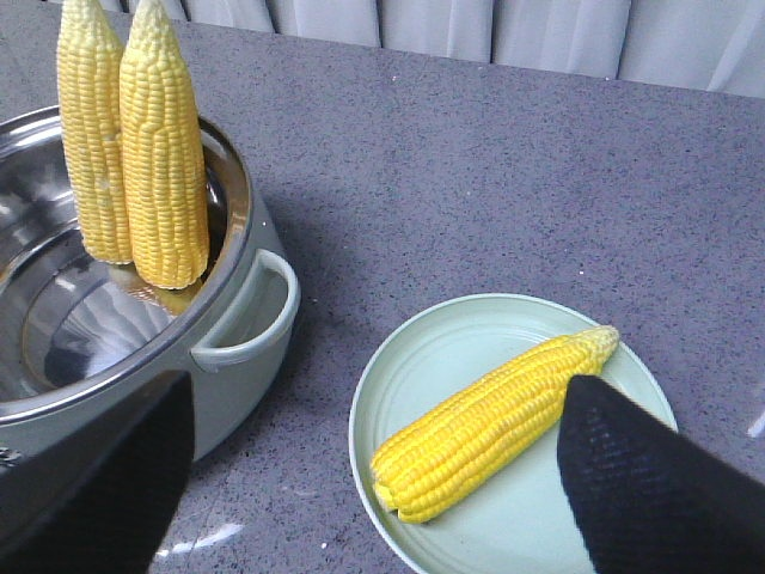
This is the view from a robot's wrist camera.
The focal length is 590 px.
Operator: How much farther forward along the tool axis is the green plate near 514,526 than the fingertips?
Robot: 17 cm
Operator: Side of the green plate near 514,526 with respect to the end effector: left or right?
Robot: right
